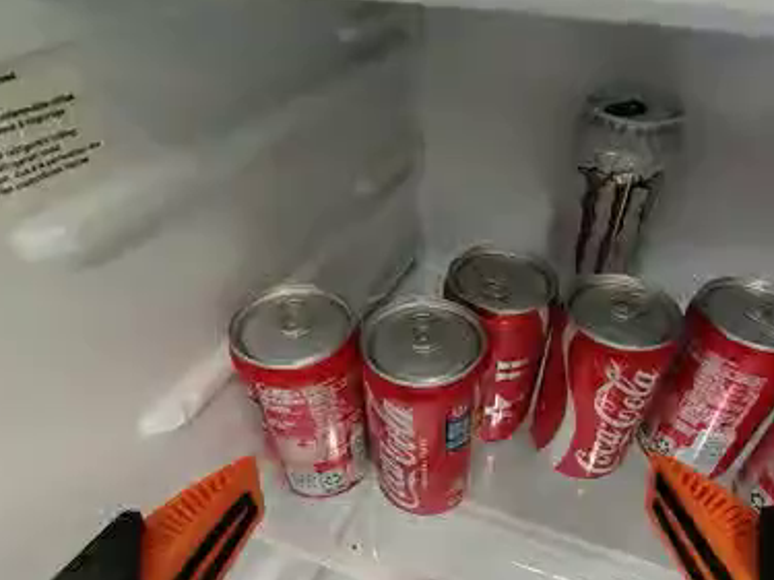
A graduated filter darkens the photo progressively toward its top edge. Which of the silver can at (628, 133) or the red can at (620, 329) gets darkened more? the silver can
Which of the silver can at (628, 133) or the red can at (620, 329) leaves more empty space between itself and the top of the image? the red can
